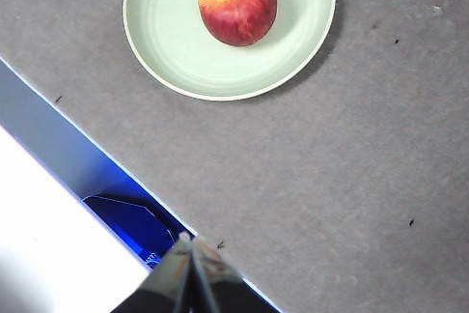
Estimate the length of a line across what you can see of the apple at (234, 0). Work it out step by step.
Actual size ≈ 6.7 cm
Edge pixels: (198, 0), (276, 0)
Apparent size = 276 − 198 = 78 px
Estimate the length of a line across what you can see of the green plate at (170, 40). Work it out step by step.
Actual size ≈ 19.8 cm
Edge pixels: (124, 17), (331, 17)
Apparent size = 331 − 124 = 207 px
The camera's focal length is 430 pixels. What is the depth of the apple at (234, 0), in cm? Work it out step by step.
Depth = focal length × actual size / apparent size = 430 × 6.7 / 78 = 36.9 cm
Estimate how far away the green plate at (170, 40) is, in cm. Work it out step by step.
Depth = focal length × actual size / apparent size = 430 × 19.8 / 207 = 41.1 cm
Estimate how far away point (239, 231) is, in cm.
38.8
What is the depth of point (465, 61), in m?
0.390
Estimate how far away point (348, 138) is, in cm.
39.1
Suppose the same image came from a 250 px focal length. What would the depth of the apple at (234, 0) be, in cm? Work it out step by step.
Depth = focal length × actual size / apparent size = 250 × 6.7 / 78 = 21.5 cm
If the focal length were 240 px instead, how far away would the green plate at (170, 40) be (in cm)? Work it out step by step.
Depth = focal length × actual size / apparent size = 240 × 19.8 / 207 = 23.0 cm
